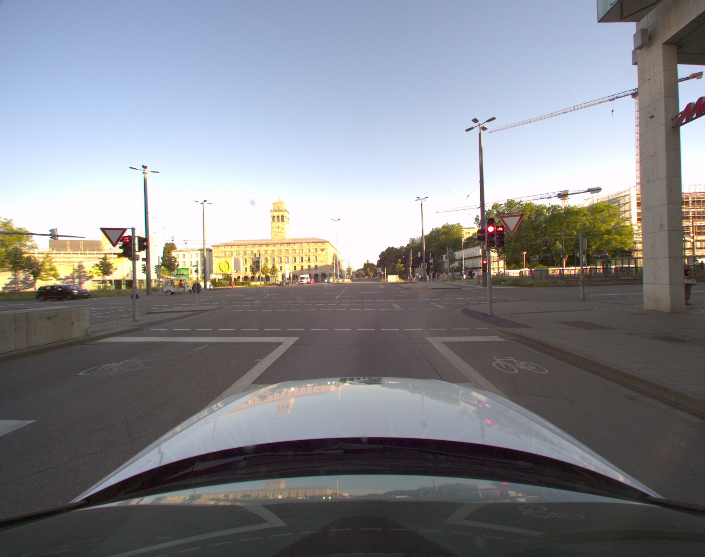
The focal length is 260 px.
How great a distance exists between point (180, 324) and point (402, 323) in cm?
749

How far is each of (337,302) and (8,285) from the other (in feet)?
298

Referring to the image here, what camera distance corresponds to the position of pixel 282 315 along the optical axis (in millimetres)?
10817

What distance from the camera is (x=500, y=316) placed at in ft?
30.8

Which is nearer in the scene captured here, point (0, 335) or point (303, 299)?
point (0, 335)

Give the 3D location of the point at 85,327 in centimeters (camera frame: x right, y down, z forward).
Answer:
(-683, 126, 662)

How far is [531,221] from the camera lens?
245 ft

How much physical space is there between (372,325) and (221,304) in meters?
11.8

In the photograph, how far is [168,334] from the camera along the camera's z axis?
7.19 metres

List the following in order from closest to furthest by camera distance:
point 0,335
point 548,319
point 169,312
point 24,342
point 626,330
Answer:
point 0,335, point 24,342, point 626,330, point 548,319, point 169,312

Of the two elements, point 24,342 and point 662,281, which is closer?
point 24,342

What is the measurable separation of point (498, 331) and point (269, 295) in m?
19.6

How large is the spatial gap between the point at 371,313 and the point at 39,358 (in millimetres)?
8937

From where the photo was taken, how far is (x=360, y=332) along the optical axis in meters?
7.48

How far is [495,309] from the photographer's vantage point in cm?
1134

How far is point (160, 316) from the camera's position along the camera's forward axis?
37.9 ft

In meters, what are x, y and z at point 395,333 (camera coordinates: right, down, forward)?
(1.04, 1.53, 7.23)

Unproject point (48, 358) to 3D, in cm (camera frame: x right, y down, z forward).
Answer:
(-614, 160, 523)

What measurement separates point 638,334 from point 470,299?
30.0 feet

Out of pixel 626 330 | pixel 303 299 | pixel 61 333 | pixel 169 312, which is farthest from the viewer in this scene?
pixel 303 299

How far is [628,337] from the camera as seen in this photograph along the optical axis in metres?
6.09

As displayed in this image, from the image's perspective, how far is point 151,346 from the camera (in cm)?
596

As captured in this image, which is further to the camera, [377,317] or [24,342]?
[377,317]
